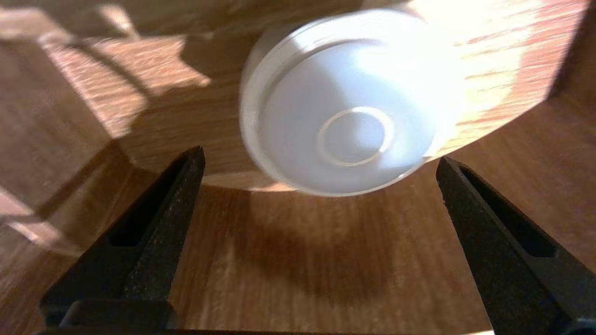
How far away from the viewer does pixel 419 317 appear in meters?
0.140

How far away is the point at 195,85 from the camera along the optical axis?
0.155m

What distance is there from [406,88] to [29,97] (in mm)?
152

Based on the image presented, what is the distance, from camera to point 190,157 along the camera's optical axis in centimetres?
11.7

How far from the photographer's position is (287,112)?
103 millimetres

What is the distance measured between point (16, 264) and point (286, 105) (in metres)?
0.131

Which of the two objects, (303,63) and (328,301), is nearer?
(303,63)

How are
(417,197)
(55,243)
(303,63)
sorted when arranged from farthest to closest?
(417,197), (55,243), (303,63)

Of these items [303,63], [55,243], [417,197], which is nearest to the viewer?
[303,63]

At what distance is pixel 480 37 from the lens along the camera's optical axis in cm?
14.4

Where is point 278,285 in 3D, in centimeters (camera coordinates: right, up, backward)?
(-1.0, -6.1, -16.0)

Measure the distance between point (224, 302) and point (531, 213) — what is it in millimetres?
157

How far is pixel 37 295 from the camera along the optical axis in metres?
0.124

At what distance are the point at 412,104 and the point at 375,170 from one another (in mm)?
29

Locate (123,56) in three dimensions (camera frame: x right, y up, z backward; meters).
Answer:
(-0.083, 0.055, -0.143)

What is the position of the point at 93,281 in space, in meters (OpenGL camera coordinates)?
(-0.046, -0.025, -0.068)

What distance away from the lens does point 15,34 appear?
0.125m

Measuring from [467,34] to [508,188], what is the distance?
8.1 centimetres

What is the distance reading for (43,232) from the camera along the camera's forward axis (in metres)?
0.129

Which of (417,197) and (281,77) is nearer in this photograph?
(281,77)

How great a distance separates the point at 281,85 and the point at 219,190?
0.120 m

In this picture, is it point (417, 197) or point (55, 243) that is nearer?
point (55, 243)

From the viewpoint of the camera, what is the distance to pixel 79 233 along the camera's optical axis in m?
0.142
